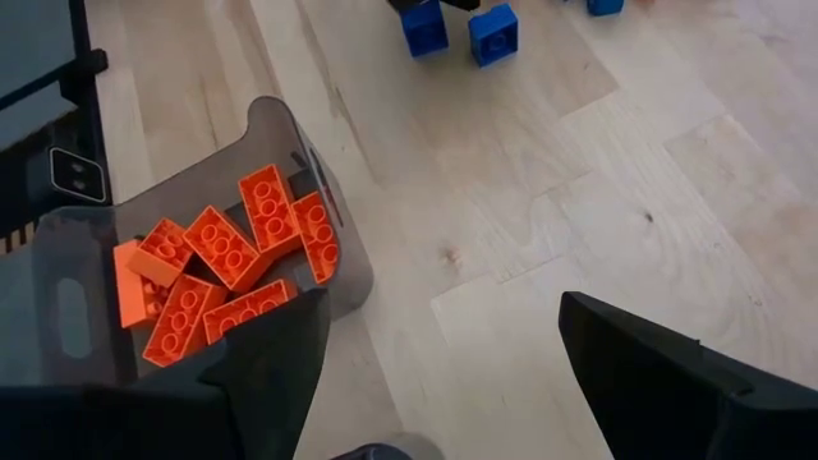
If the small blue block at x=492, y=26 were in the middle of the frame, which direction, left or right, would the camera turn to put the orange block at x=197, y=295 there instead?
left
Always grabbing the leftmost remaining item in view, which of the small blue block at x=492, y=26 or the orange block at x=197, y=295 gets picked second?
the small blue block
